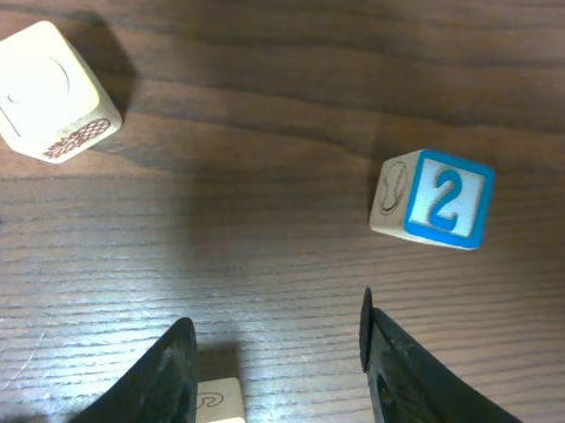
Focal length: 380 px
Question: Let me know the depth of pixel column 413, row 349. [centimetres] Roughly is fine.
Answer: approximately 7 centimetres

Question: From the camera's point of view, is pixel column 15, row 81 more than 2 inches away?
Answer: yes

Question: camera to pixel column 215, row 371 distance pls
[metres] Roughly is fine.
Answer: approximately 0.15 metres

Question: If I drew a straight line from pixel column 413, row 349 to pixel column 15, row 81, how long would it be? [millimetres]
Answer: approximately 126 millimetres

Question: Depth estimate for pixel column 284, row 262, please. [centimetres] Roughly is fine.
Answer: approximately 15 centimetres

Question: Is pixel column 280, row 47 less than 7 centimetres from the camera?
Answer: no

